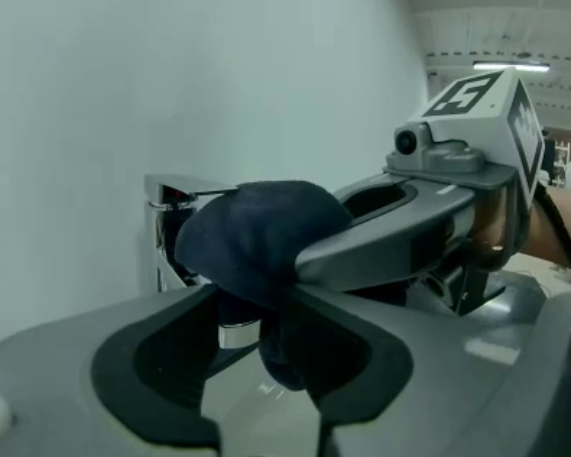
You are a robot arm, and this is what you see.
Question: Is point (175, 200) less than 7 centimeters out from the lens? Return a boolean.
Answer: false

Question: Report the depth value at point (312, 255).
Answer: Roughly 10.0 centimeters.

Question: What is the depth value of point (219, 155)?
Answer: The depth is 27.3 centimeters.

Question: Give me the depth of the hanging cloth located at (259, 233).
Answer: Roughly 9.6 centimeters from the viewpoint.

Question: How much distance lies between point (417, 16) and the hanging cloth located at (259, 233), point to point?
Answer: Around 291.1 centimeters.

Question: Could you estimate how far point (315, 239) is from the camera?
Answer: It's about 10.5 centimeters away.

